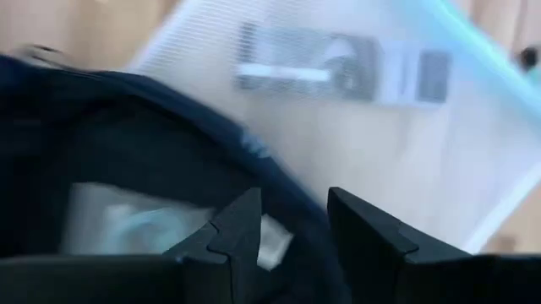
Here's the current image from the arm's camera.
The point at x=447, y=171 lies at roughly 246 mm from the camera.
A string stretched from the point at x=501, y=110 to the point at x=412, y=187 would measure 108 mm.
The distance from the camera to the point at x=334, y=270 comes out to 229 mm.
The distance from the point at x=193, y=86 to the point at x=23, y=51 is 141 mm.
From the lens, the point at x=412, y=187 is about 244 mm away.
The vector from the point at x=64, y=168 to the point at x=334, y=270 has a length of 241 mm.
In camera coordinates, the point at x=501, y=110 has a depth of 247 mm.
